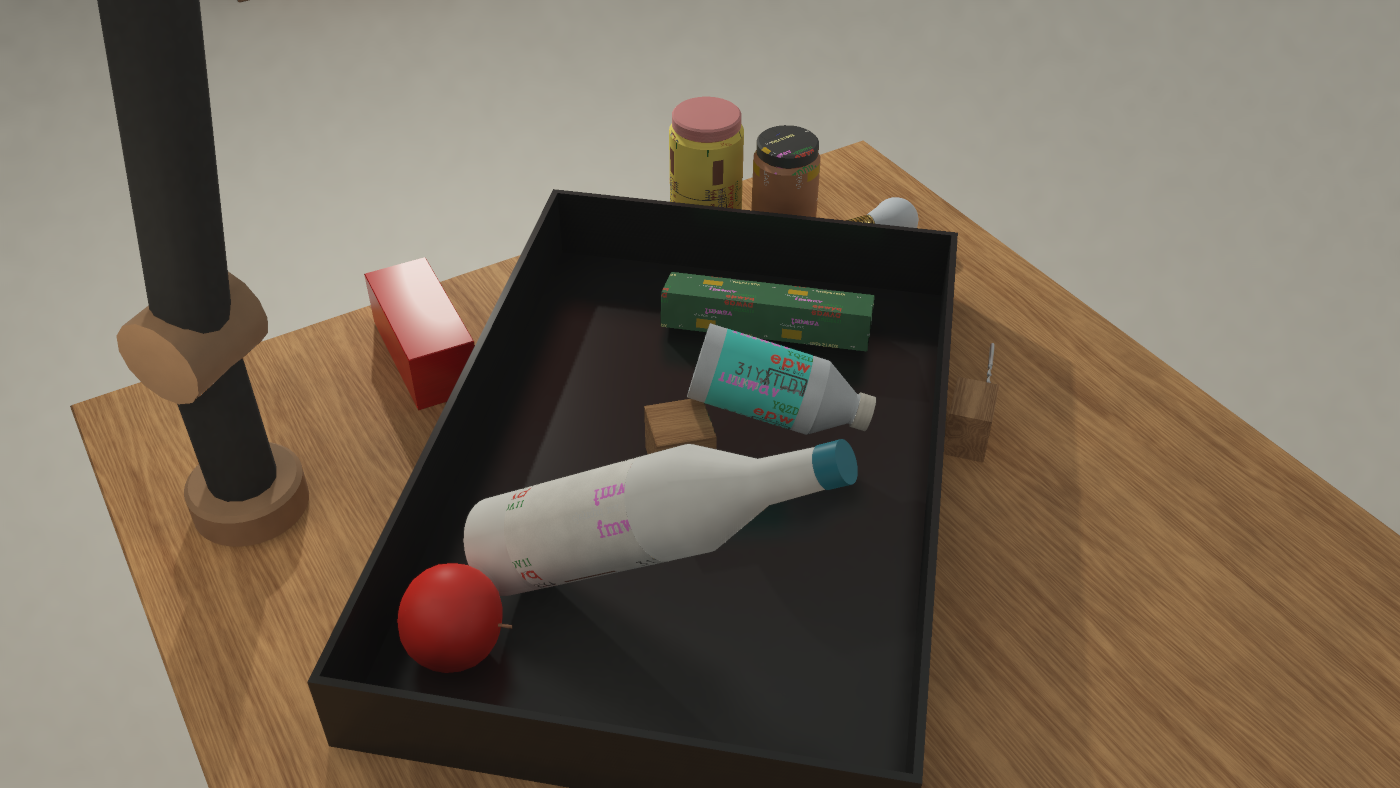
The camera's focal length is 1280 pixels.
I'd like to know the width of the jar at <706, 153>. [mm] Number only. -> 75
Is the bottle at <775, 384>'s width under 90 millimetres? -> Yes.
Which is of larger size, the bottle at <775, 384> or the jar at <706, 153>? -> bottle
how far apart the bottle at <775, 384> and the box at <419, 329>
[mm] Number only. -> 330
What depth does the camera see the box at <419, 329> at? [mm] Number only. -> 1134
